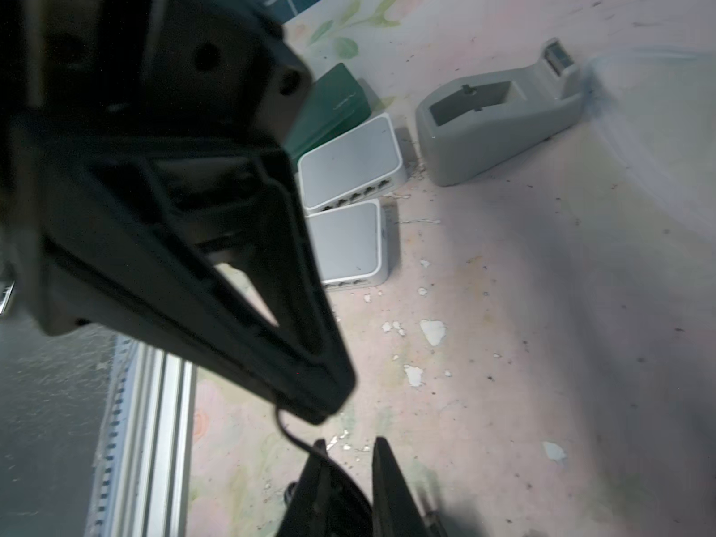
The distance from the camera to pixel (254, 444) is 26.0 centimeters.
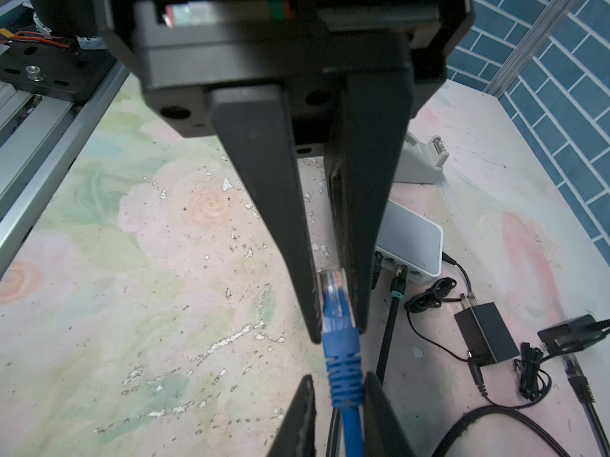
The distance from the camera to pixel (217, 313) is 20.5 centimeters.
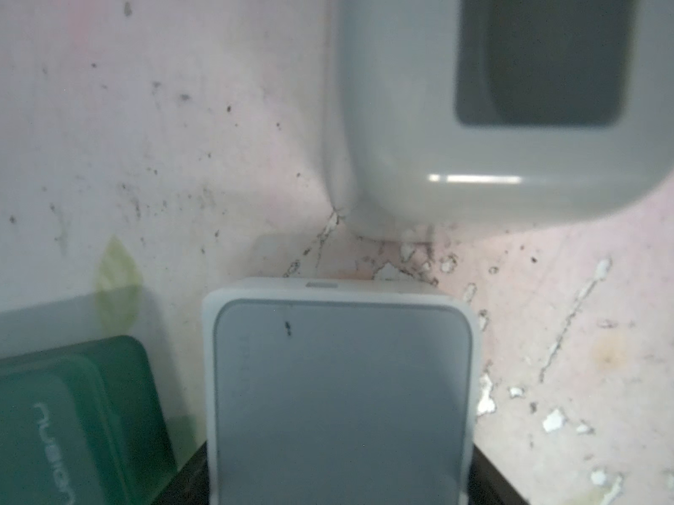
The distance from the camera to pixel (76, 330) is 9.3 centimeters.
